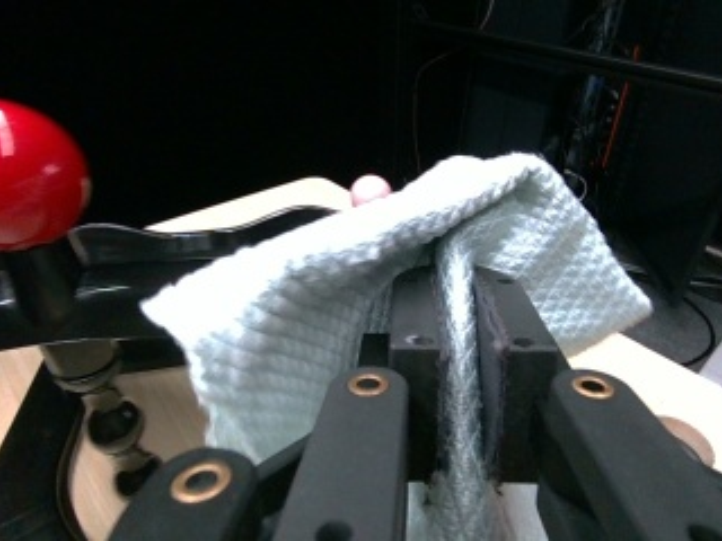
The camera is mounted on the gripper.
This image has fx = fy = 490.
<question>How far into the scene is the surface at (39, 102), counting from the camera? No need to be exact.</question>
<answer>About 93 cm from the camera.</answer>
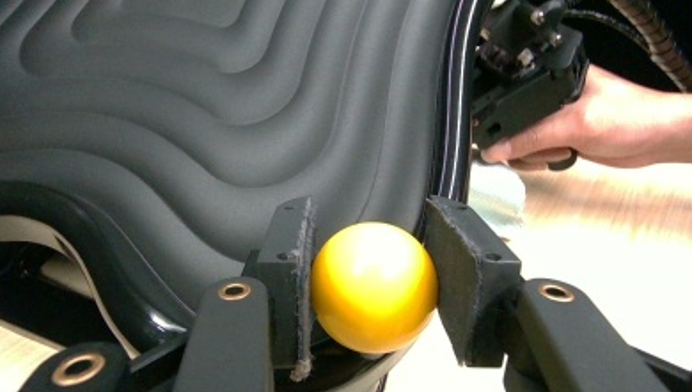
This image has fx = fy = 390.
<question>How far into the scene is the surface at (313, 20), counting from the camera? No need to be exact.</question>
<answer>About 19 cm from the camera.</answer>
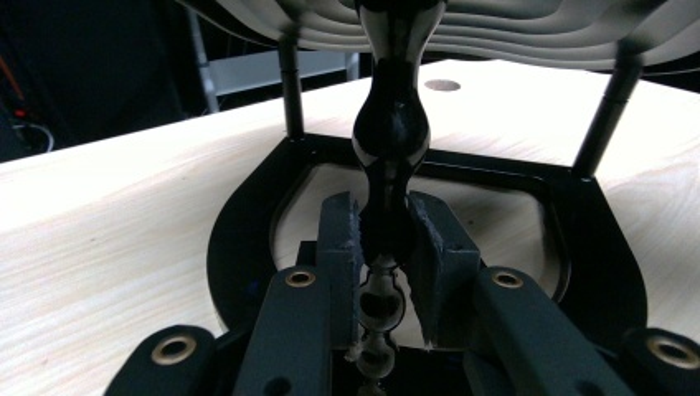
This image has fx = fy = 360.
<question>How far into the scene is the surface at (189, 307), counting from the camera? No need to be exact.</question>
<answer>About 20 cm from the camera.</answer>
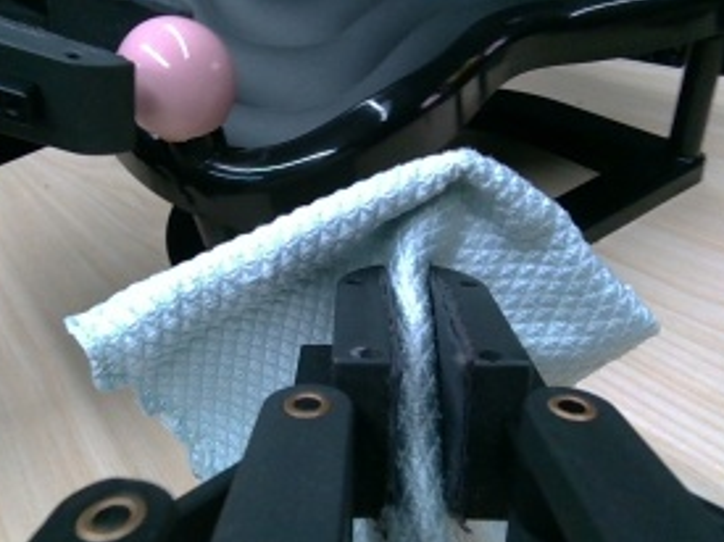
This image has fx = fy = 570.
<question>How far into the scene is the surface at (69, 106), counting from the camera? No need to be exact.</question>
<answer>About 12 cm from the camera.</answer>
